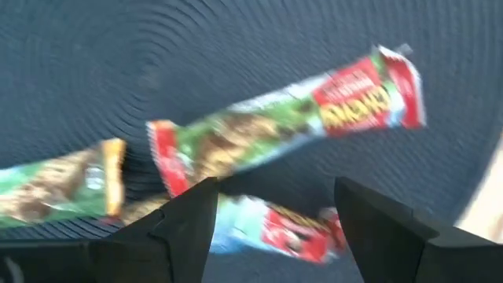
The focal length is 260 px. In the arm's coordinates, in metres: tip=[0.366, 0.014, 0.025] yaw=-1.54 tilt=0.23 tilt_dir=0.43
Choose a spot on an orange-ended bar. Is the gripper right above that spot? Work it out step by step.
Orange-ended bar: at (54, 185)
Where the gripper would land: (276, 167)
Gap right in the picture ≈ -0.116 m
Gap up in the picture ≈ -0.006 m
Picture right, in the arm's axes = (cos(yaw), sin(yaw)) = (cos(-1.54), sin(-1.54)) = (0.031, -1.000)
Picture up, in the arm's axes = (-sin(yaw), cos(yaw)) = (1.000, 0.031)
Move = gap right × picture right + gap up × picture up = -0.116 × (0.031, -1.000) + (-0.006) × (1.000, 0.031) = (-0.010, 0.116) m
Goal = tip + move = (0.366, 0.014) + (-0.010, 0.116) = (0.356, 0.130) m
Distance to move = √((-0.010)² + 0.116²) = 0.116 m
Lined up (within 0.02 m)? 0.116 ≥ 0.02, so no
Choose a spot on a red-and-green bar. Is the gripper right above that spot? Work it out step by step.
Red-and-green bar: at (291, 118)
Where the gripper would land: (276, 167)
Gap right in the picture ≈ 0.007 m
Gap up in the picture ≈ 0.029 m
Picture right, in the arm's axes = (cos(yaw), sin(yaw)) = (cos(-1.54), sin(-1.54)) = (0.031, -1.000)
Picture up, in the arm's axes = (-sin(yaw), cos(yaw)) = (1.000, 0.031)
Move = gap right × picture right + gap up × picture up = 0.007 × (0.031, -1.000) + 0.029 × (1.000, 0.031) = (0.029, -0.006) m
Goal = tip + move = (0.366, 0.014) + (0.029, -0.006) = (0.395, 0.008) m
Distance to move = √(0.029² + (-0.006)²) = 0.030 m
Lined up (within 0.02 m)? 0.030 ≥ 0.02, so no
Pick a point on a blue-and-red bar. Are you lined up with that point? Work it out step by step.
Blue-and-red bar: at (274, 228)
Where the gripper would land: (276, 167)
Gap right in the picture ≈ -0.001 m
Gap up in the picture ≈ -0.023 m
Picture right, in the arm's axes = (cos(yaw), sin(yaw)) = (cos(-1.54), sin(-1.54)) = (0.031, -1.000)
Picture up, in the arm's axes = (-sin(yaw), cos(yaw)) = (1.000, 0.031)
Move = gap right × picture right + gap up × picture up = -0.001 × (0.031, -1.000) + (-0.023) × (1.000, 0.031) = (-0.023, 0.000) m
Goal = tip + move = (0.366, 0.014) + (-0.023, 0.000) = (0.343, 0.014) m
Distance to move = √((-0.023)² + 0.000²) = 0.023 m
Lined up (within 0.02 m)? 0.023 ≥ 0.02, so no
